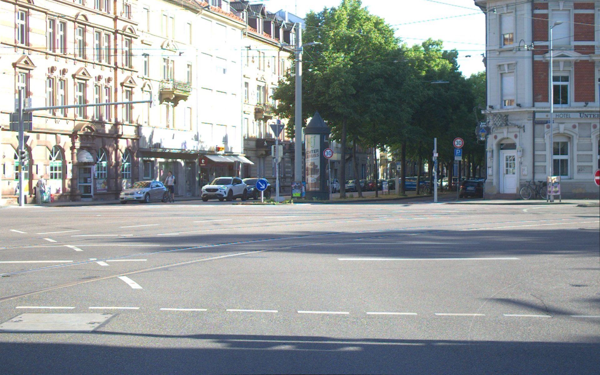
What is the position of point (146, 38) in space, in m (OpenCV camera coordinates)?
(-10.84, -10.34, 76.57)

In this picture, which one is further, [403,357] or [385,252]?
[385,252]

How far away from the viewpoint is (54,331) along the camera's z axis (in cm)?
931

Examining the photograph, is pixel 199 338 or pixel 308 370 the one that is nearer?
pixel 308 370

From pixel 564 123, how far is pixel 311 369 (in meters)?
51.7

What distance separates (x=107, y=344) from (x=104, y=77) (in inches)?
2505

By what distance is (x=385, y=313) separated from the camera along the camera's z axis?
11.1 meters

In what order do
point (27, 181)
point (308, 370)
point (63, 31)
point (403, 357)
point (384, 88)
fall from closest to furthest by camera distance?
point (308, 370)
point (403, 357)
point (27, 181)
point (63, 31)
point (384, 88)

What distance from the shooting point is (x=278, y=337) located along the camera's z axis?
9.36 meters

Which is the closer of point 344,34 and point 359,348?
point 359,348

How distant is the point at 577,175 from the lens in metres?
57.9

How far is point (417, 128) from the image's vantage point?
7935 cm

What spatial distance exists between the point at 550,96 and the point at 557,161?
11.5 ft

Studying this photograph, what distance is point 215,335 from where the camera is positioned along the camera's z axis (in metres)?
9.36

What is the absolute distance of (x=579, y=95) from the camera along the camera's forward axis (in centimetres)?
5766

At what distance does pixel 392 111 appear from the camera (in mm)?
68840

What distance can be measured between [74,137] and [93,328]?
58.6 m

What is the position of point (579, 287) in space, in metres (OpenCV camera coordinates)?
(3.56, 1.31, 13.55)

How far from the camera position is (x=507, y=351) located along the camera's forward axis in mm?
8950

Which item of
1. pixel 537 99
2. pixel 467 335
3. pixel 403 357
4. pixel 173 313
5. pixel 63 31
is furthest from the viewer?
pixel 63 31

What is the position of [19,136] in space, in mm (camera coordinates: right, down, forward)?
(-15703, -2657, 60355)

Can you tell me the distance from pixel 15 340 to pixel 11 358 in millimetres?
680

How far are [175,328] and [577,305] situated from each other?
15.4 feet
